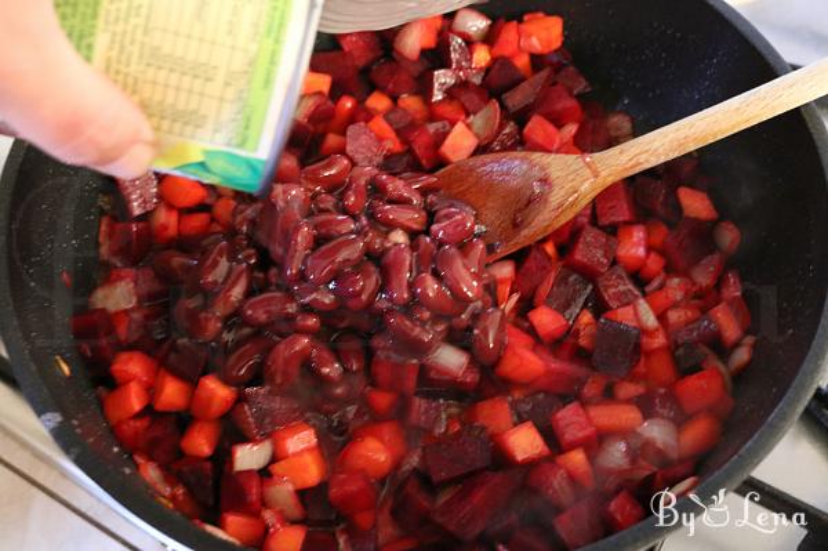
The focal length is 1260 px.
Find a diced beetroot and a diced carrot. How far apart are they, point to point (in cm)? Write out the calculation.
Diced beetroot: at (476, 503), depth ≈ 32.7 cm
Diced carrot: at (614, 417), depth ≈ 35.0 cm
Offset in the image plane ≈ 4.4 cm
Depth offset = 35.0 − 32.7 = 2.3 cm
Total distance = √(offset in the image plane² + depth offset²) = √(4.4² + 2.3²) = 5.0 cm
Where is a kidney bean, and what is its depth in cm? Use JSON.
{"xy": [297, 252], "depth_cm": 33.6}
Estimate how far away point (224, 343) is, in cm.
35.0
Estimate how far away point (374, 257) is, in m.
0.346
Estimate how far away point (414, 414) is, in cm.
34.7
